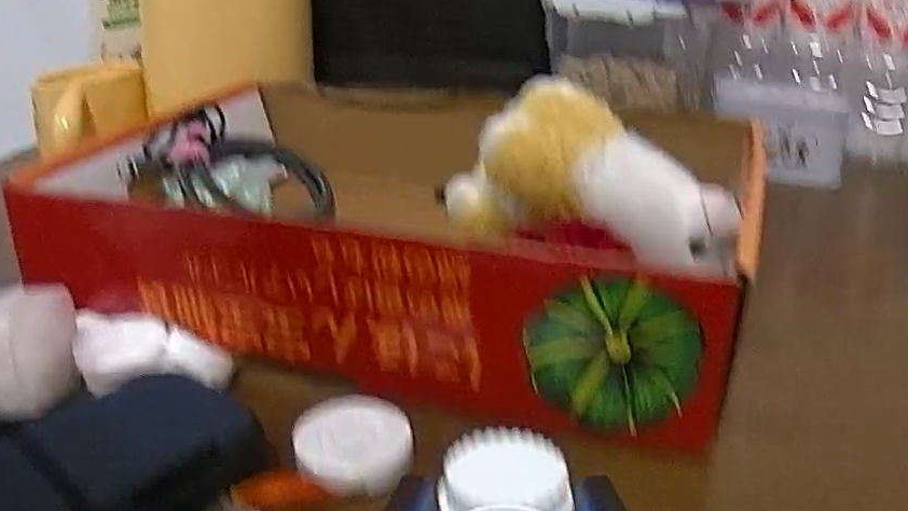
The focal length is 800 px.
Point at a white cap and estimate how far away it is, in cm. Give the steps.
Location: (349, 441)
Edge pixels: (293, 445), (412, 445)
Span in the image = 412 − 293 = 119 px
Physical span ≈ 4.0 cm
Depth = focal length × physical span / span in the image = 800 × 4.0 / 119 = 26.9 cm
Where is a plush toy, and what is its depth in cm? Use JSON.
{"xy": [553, 159], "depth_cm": 32.3}
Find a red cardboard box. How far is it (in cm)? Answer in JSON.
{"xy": [373, 294], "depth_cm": 27.7}
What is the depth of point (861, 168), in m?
0.615
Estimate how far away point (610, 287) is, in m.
0.248
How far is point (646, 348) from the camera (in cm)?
25.4
